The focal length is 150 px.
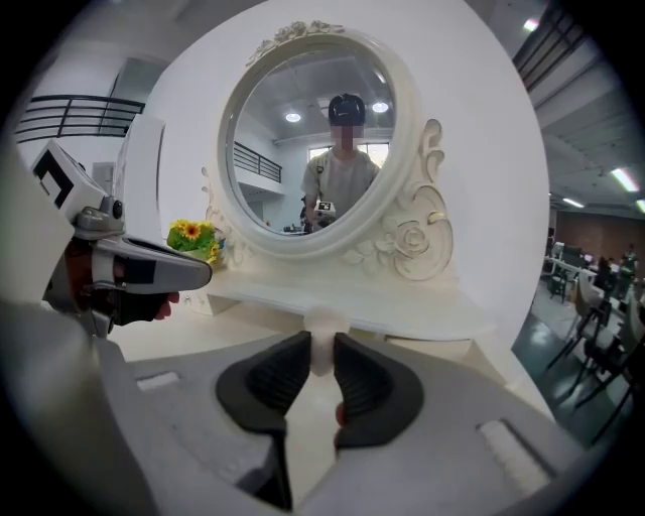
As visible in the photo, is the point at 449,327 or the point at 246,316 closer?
the point at 449,327

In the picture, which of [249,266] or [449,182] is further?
[249,266]

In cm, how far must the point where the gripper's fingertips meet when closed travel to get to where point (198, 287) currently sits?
11.4

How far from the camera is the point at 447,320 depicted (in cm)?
16.8

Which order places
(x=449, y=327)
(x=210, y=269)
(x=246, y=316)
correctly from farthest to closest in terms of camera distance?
(x=246, y=316) → (x=449, y=327) → (x=210, y=269)

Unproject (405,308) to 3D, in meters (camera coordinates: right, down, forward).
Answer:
(0.128, 0.079, 0.213)

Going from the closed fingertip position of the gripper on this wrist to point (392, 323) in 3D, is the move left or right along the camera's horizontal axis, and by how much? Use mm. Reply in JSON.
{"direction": "right", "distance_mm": 98}

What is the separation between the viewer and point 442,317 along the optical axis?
6.98 inches

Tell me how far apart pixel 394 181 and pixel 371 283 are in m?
0.196

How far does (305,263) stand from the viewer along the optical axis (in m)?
0.337

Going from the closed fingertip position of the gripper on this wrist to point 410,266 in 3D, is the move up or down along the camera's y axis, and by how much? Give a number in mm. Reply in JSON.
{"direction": "up", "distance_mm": 37}

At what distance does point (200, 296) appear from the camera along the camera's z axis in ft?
1.055

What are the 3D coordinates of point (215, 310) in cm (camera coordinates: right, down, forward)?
(-28.1, 13.7, 33.6)

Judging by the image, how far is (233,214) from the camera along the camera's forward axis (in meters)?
0.356

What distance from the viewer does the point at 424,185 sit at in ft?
0.716

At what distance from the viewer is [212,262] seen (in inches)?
14.98

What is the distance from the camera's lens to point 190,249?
32.7 cm

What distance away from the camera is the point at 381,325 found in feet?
0.593

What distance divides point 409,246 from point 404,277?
0.217ft

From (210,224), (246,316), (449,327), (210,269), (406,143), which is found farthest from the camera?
(210,224)

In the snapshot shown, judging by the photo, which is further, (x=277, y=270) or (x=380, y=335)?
(x=277, y=270)

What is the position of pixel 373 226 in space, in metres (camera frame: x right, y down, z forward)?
(0.093, -0.059, 0.271)

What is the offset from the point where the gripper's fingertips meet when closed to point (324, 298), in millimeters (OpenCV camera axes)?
(8, 16, 147)

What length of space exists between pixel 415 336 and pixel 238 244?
1.429ft

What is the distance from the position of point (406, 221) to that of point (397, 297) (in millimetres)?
137

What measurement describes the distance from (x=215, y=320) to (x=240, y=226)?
248mm

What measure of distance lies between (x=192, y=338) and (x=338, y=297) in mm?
327
